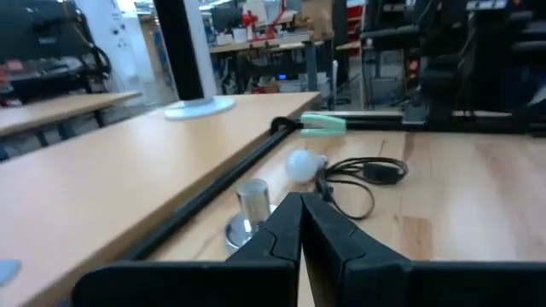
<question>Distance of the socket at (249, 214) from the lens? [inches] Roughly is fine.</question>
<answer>It's 14 inches away.</answer>
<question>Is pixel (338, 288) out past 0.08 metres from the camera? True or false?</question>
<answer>False.</answer>
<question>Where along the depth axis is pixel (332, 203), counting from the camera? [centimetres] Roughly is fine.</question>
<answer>It's about 43 centimetres away.</answer>
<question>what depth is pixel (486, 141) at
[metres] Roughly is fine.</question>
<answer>Maybe 0.57 metres.</answer>
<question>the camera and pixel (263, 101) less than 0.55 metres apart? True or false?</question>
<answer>False.</answer>
